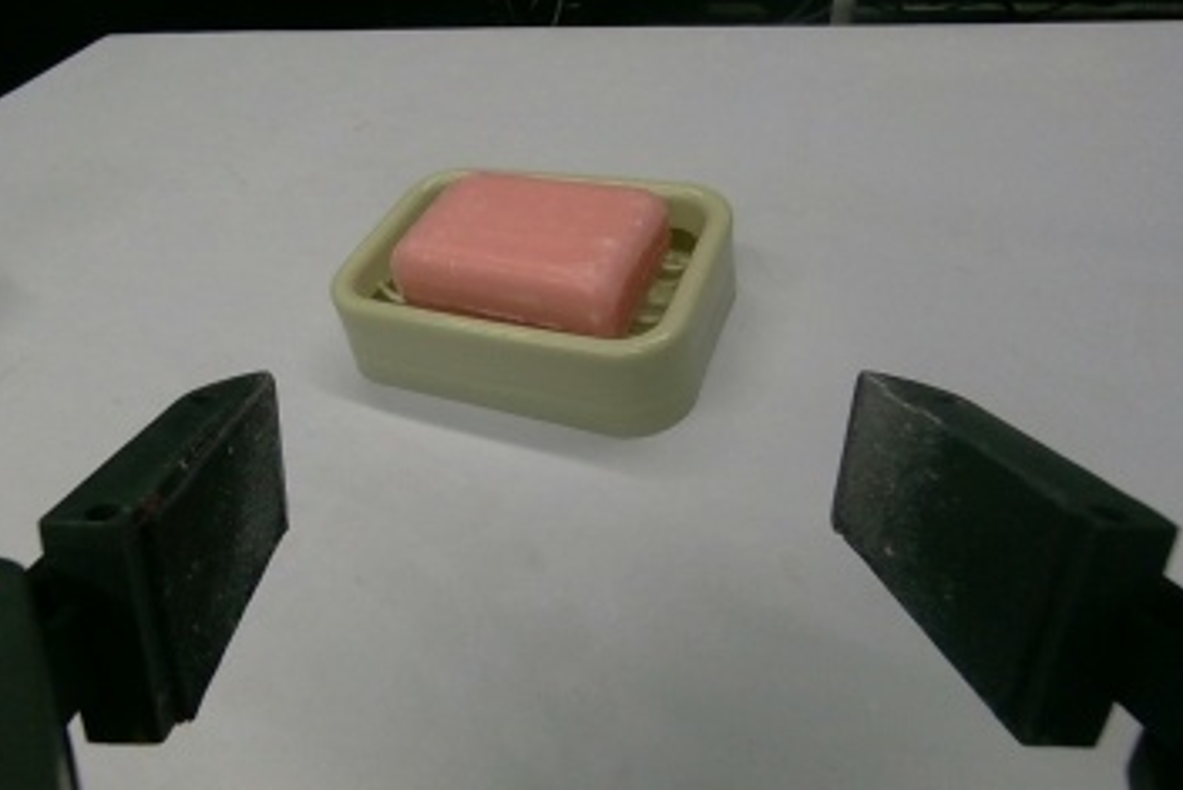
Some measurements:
(1) depth from camera for the pink soap bar
[centimetres]
Solution: 21.6 centimeters
(2) I need the length of the pink soap bar. [centimetres]
Solution: 7.8 centimeters
